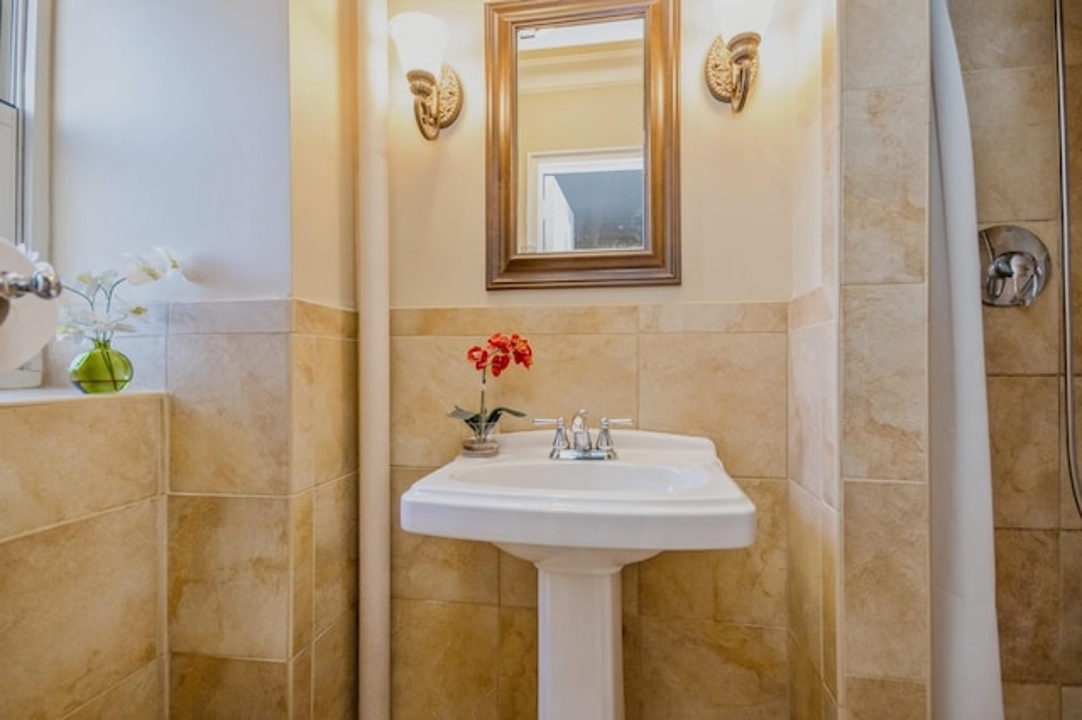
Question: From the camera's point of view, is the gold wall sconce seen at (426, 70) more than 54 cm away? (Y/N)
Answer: Y

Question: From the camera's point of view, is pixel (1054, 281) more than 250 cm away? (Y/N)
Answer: N

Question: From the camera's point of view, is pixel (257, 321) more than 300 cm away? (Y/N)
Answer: N

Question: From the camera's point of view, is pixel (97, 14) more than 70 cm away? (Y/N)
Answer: Y

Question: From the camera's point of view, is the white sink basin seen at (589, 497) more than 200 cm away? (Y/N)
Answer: N

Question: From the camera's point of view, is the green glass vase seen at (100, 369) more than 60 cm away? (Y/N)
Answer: Y

